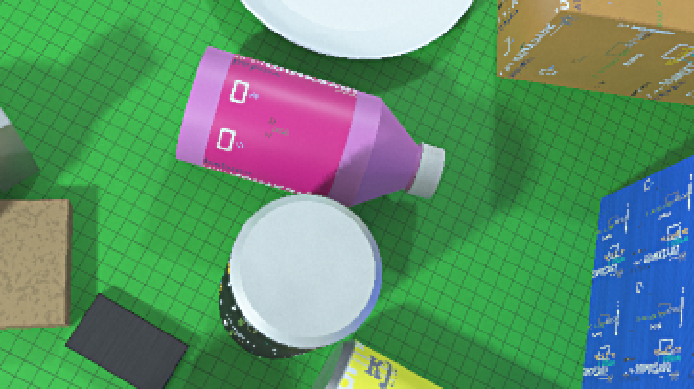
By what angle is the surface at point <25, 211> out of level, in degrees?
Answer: 1
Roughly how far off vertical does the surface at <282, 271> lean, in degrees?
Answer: 90
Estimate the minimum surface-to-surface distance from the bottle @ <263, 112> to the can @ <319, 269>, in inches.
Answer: 0.9
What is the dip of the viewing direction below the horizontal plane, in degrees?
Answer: 72
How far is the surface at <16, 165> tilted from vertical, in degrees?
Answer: 0
